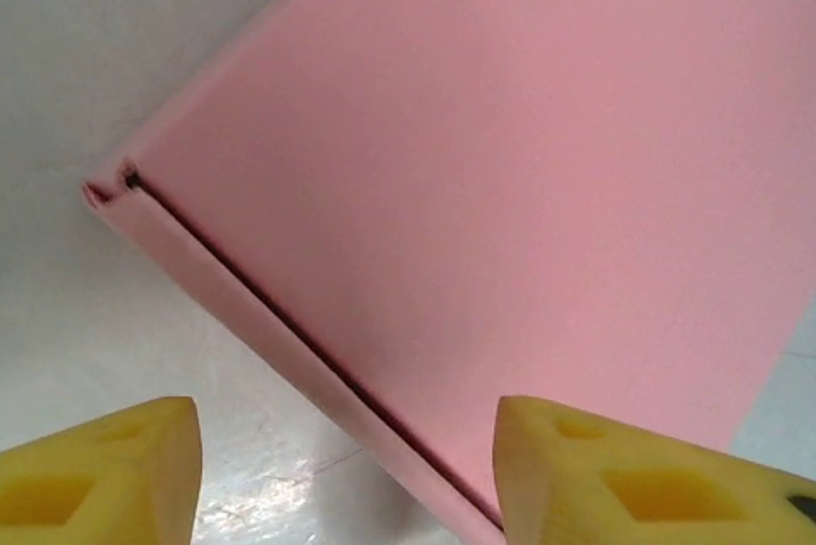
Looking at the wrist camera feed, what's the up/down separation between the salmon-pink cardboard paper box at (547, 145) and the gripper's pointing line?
0.9 inches up
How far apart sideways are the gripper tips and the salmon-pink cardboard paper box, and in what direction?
1.5 inches to the right
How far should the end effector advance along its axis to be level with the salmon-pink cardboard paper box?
roughly 2.0 inches
